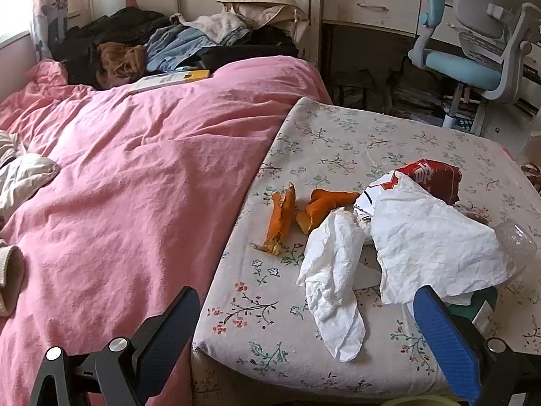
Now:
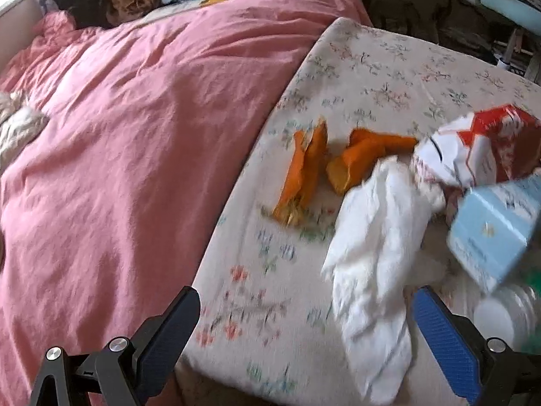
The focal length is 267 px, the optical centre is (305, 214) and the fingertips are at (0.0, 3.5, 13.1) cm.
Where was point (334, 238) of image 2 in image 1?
[303, 260]
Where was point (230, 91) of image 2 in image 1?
[223, 163]
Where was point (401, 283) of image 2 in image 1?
[349, 281]
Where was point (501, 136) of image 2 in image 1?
[417, 183]
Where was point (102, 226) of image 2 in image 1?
[133, 256]
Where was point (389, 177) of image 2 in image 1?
[336, 217]
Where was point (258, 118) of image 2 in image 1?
[244, 185]
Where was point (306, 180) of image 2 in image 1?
[283, 225]
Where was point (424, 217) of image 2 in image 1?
[360, 240]
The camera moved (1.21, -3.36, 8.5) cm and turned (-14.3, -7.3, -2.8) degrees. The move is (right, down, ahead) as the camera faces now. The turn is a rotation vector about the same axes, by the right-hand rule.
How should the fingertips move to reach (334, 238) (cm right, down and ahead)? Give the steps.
Same point in image 1: (303, 260)
Lens distortion: small
Without the rotation = (303, 260) rotated by (14.3, 7.3, 2.8) degrees = (337, 194)
Disparity in y = 194 - 238 = -44 px
Pixels from centre = 194 - 214 = -20 px
Depth = (focal length * move down - pixels from centre * move ahead) / disparity = (267 * (-3.36) - (-20) * 8.5) / (-44) = (-897.12 - (-170)) / (-44) = -727.12 / (-44) = 16.5 cm
Right of the camera = (x - centre x) * depth / focal length = (334 - 305) * 16.5 / 267 = 1.8 cm
Down from the camera = (y - centre y) * depth / focal length = (238 - 214) * 16.5 / 267 = 1.5 cm
Offset = (right, down, depth) - fingertips = (1.8, 1.5, 16.5) - (0.0, 3.5, 13.1) = (1.8, -2.0, 3.4) cm
Between the fingers? no
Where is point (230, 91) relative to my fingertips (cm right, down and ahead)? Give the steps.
Same point in image 1: (223, 163)
Lens distortion: too large to triangulate
Depth by eye ~ 22.9 cm
Right of the camera ~ -7.1 cm
Down from the camera ~ -11.8 cm
Offset = (right, down, depth) - fingertips = (-7.1, -11.8, 22.9) - (0.0, 3.5, 13.1) = (-7.1, -15.3, 9.8) cm
Between the fingers? no
